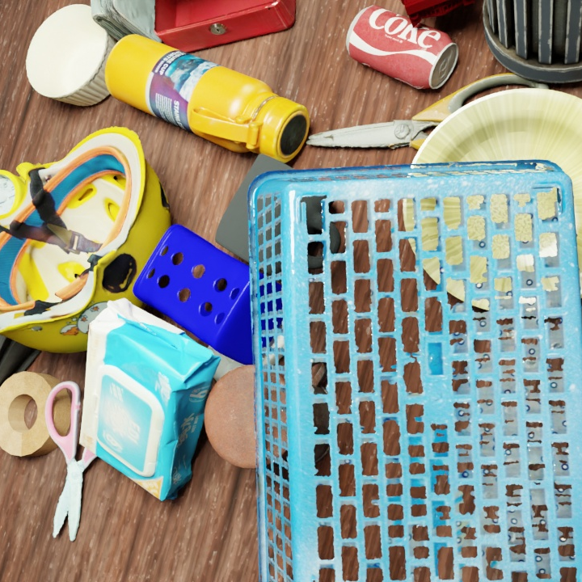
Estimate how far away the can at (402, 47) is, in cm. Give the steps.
Edge pixels: (349, 26), (454, 69)
Real span across the view: about 10.8 cm
Span in pixels = sqrt((454 - 349)^2 + (69 - 26)^2) = 113 px
Focal length: about 740 px
Distance = focal length * real span / span in pixels = 740 * 10.8 / 113 = 70.7 cm
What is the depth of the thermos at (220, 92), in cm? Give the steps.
Edge pixels: (106, 59), (306, 139)
Real span across the view: about 22.7 cm
Span in pixels = sqrt((306 - 106)^2 + (139 - 59)^2) = 215 px
Distance = focal length * real span / span in pixels = 740 * 22.7 / 215 = 78.1 cm
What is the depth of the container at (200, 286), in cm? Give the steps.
Edge pixels: (133, 286), (253, 359)
Real span across the view: about 13.2 cm
Span in pixels = sqrt((253 - 133)^2 + (359 - 286)^2) = 140 px
Distance = focal length * real span / span in pixels = 740 * 13.2 / 140 = 69.8 cm
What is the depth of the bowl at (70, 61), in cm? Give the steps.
Edge pixels: (76, 3), (76, 105)
Real span across the view: about 12.1 cm
Span in pixels = 105 - 3 = 102 px
Distance = focal length * real span / span in pixels = 740 * 12.1 / 102 = 87.8 cm
